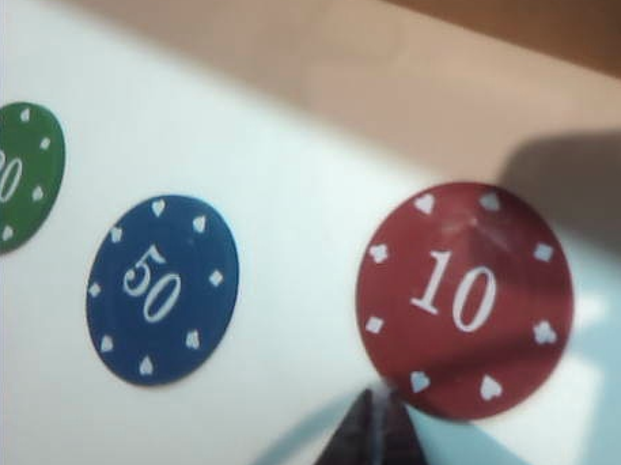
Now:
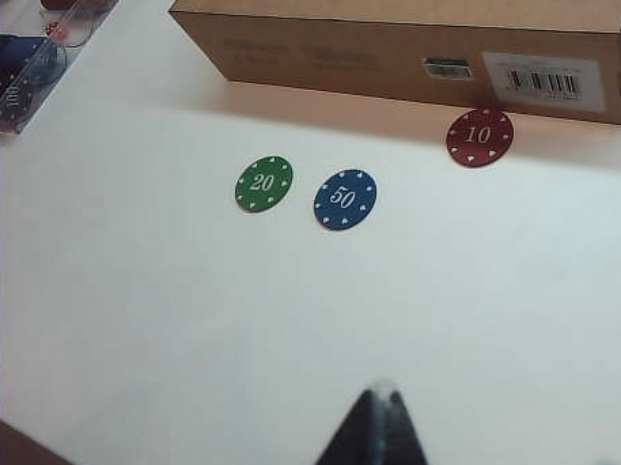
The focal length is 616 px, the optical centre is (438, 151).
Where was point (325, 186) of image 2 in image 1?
[117, 235]
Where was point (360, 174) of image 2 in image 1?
[202, 220]
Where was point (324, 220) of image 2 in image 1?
[102, 346]
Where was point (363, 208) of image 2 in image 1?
[194, 343]
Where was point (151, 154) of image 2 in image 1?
out of view
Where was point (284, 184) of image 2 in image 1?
[39, 195]
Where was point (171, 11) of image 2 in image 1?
out of view
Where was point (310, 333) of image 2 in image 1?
out of view
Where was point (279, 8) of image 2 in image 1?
out of view
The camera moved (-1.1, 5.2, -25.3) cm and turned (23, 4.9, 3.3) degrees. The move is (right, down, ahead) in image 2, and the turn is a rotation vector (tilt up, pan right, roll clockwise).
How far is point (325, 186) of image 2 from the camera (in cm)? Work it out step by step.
In image 1: (117, 235)
Lens distortion: small
Without the rotation = (117, 235) rotated by (-23, -4.9, -3.3) degrees = (-1, 558)
Disparity in y = 558 - 186 = 372 px
Pixels from centre = 558 - 151 = 407 px
Depth = (focal length × move down - pixels from centre × move ahead) / disparity = (616 × 5.2 - 407 × (-25.3)) / 372 = (3203.2 - (-10297.1)) / 372 = 13500.3 / 372 = 36.3 cm
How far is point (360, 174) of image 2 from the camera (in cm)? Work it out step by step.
In image 1: (202, 220)
Lens distortion: small
Without the rotation = (202, 220) rotated by (-23, -4.9, -3.3) degrees = (111, 526)
Disparity in y = 526 - 174 = 352 px
Pixels from centre = 526 - 151 = 375 px
Depth = (focal length × move down - pixels from centre × move ahead) / disparity = (616 × 5.2 - 375 × (-25.3)) / 352 = (3203.2 - (-9487.5)) / 352 = 12690.7 / 352 = 36.1 cm
